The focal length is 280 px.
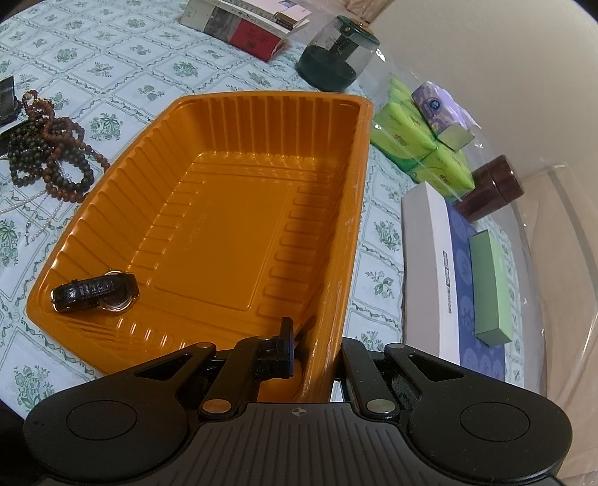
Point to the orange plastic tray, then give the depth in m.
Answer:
(239, 239), 0.219 m

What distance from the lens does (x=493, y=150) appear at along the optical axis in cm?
117.5

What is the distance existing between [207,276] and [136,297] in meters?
0.060

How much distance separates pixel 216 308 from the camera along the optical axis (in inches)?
7.46

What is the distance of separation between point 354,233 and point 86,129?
1.004 feet

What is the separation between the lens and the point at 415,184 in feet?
1.679

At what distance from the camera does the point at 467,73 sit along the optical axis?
0.907 meters

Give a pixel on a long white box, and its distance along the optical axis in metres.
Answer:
(429,269), 0.347 metres

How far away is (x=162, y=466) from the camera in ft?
0.111

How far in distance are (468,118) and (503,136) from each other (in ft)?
3.489

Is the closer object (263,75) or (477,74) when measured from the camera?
(263,75)

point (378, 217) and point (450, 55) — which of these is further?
point (450, 55)

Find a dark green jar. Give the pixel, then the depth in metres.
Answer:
[336, 56], 0.427 metres

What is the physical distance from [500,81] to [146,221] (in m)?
1.501

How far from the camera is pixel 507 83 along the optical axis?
33.40 inches

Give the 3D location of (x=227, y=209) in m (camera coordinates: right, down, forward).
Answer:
(-0.062, -0.042, 0.235)

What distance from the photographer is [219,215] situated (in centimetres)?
23.2

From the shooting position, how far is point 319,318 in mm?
109

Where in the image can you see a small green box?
(490,288)

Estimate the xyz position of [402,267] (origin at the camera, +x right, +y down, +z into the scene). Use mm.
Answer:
(149, 13, 380)

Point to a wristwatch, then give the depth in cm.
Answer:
[95,291], 14.2 cm

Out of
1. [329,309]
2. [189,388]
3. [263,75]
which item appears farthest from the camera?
[263,75]
